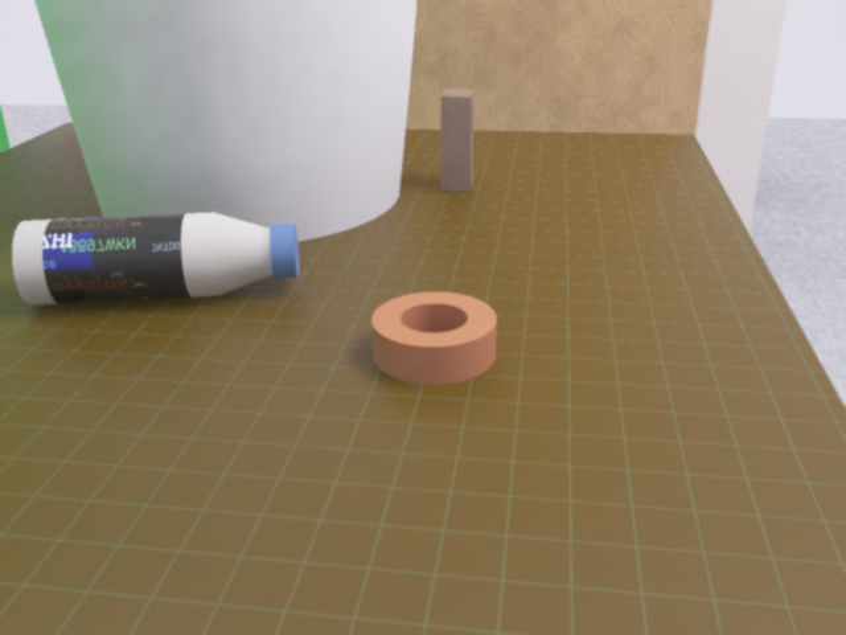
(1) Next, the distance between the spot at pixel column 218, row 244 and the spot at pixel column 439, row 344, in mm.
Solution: 144 millimetres
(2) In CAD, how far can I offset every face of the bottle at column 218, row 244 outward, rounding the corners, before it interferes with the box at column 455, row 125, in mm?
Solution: 180 millimetres
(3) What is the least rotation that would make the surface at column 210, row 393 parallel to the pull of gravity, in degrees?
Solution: 90°
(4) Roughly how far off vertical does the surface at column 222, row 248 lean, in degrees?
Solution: 28°
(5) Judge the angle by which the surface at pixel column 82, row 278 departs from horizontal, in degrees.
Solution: 87°
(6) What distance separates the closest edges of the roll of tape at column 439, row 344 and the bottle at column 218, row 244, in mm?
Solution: 69 millimetres
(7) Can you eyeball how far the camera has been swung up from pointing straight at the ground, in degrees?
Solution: 64°
